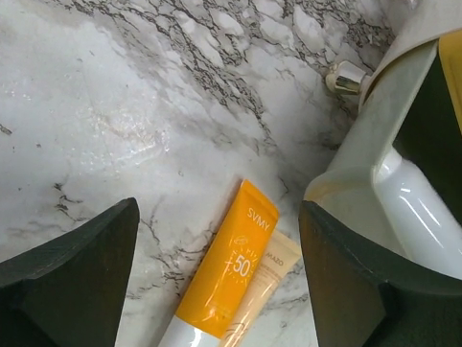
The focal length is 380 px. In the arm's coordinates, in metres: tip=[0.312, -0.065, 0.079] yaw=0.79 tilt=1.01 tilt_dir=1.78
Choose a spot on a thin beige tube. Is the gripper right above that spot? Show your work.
Thin beige tube: at (255, 305)
Where the gripper would land: (139, 188)
Gap right in the image ≈ 0.071 m
Gap up in the image ≈ -0.082 m
Image right, in the arm's axes = (cos(yaw), sin(yaw)) = (cos(0.79), sin(0.79)) = (0.704, 0.710)
Image up, in the arm's axes = (-sin(yaw), cos(yaw)) = (-0.710, 0.704)
Move = gap right × image right + gap up × image up = 0.071 × (0.704, 0.710) + (-0.082) × (-0.710, 0.704) = (0.108, -0.007) m
New position = tip + move = (0.312, -0.065) + (0.108, -0.007) = (0.420, -0.072) m
Length of the move = √(0.108² + (-0.007)²) = 0.108 m
Lined up (within 0.02 m)? 0.108 ≥ 0.02, so no
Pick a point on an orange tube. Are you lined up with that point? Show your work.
Orange tube: at (222, 286)
Where the gripper would land: (139, 188)
Gap right in the image ≈ 0.043 m
Gap up in the image ≈ -0.060 m
Image right, in the arm's axes = (cos(yaw), sin(yaw)) = (cos(0.79), sin(0.79)) = (0.704, 0.710)
Image up, in the arm's axes = (-sin(yaw), cos(yaw)) = (-0.710, 0.704)
Move = gap right × image right + gap up × image up = 0.043 × (0.704, 0.710) + (-0.060) × (-0.710, 0.704) = (0.073, -0.012) m
New position = tip + move = (0.312, -0.065) + (0.073, -0.012) = (0.385, -0.077) m
Length of the move = √(0.073² + (-0.012)²) = 0.074 m
Lined up (within 0.02 m)? 0.074 ≥ 0.02, so no
